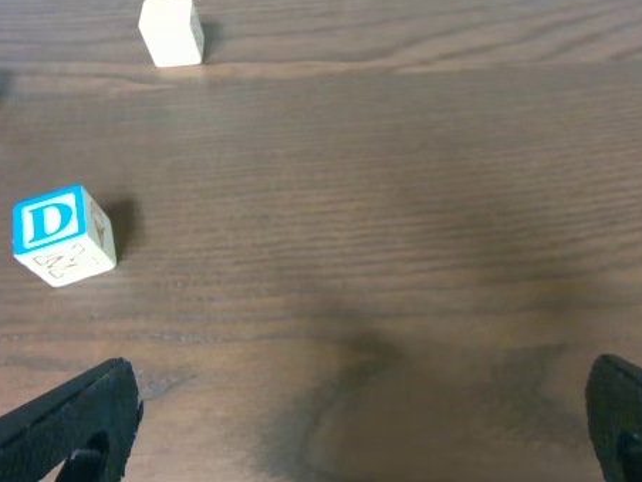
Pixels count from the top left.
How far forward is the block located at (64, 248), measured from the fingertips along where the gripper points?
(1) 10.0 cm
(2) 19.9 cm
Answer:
1
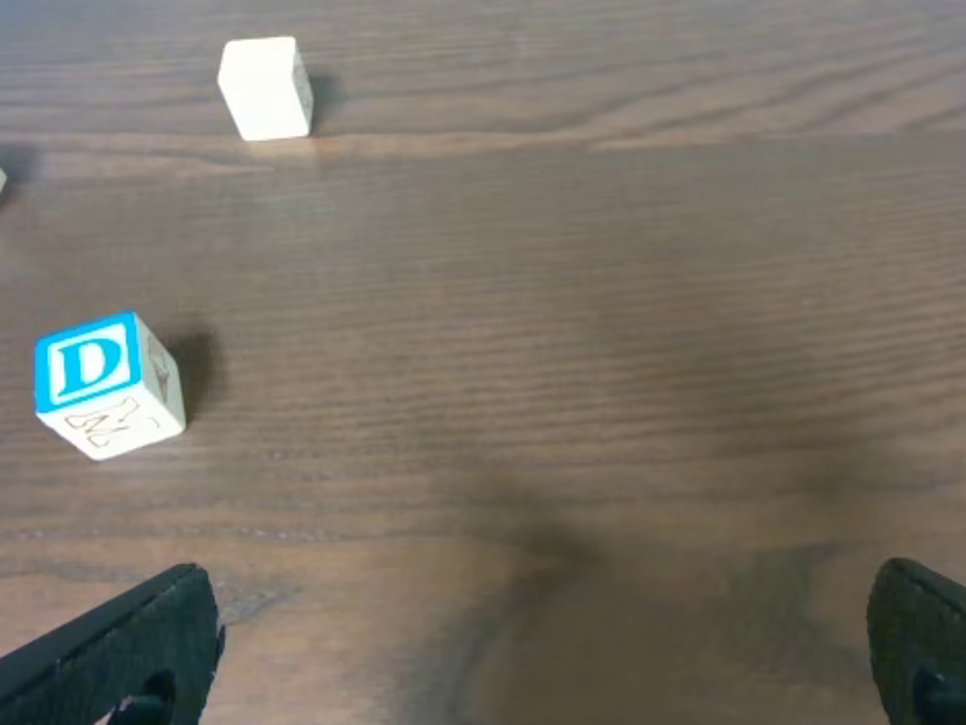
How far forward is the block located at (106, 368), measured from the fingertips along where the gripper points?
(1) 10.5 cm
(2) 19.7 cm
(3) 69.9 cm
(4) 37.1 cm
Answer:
1
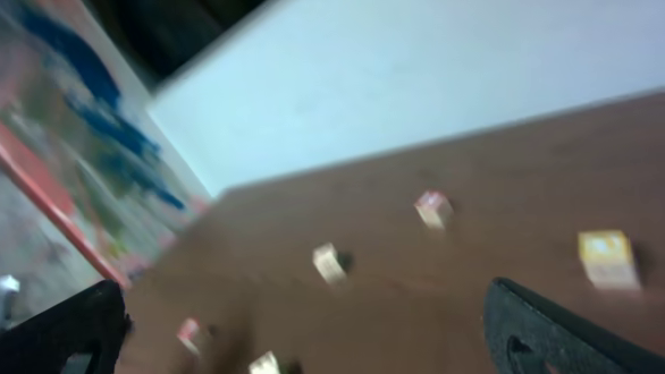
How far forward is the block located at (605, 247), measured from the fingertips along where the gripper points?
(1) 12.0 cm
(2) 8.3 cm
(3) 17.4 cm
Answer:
3
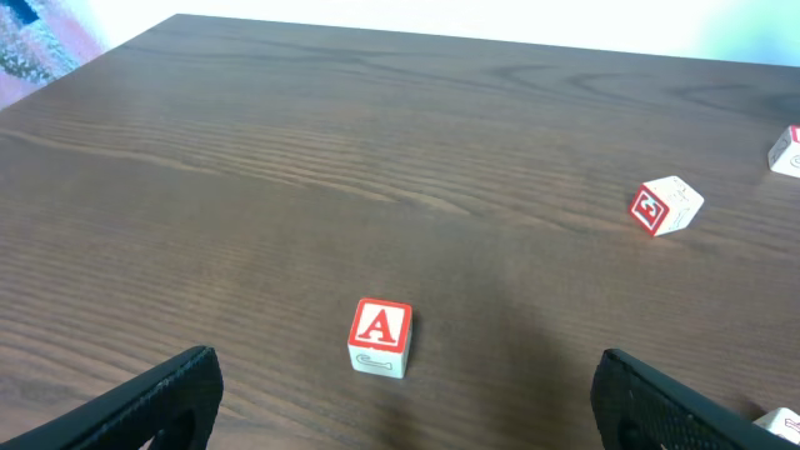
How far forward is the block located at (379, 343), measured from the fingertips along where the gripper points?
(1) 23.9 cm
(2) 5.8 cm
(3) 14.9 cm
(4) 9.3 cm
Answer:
4
